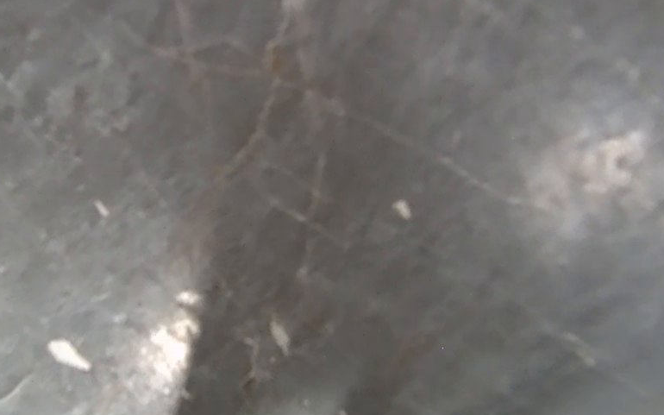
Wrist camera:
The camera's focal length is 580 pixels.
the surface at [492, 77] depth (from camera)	6.7 cm
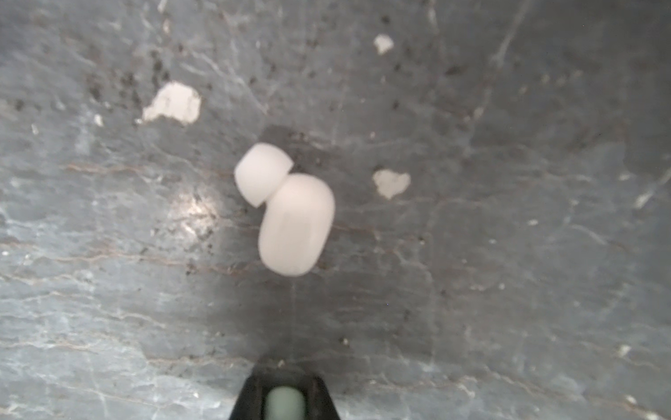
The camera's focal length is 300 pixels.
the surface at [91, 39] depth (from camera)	5.6 cm
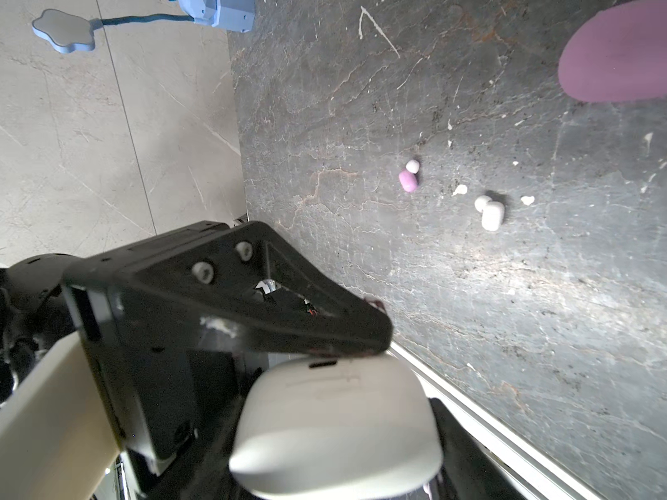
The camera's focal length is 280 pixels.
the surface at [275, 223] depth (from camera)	54.2 cm
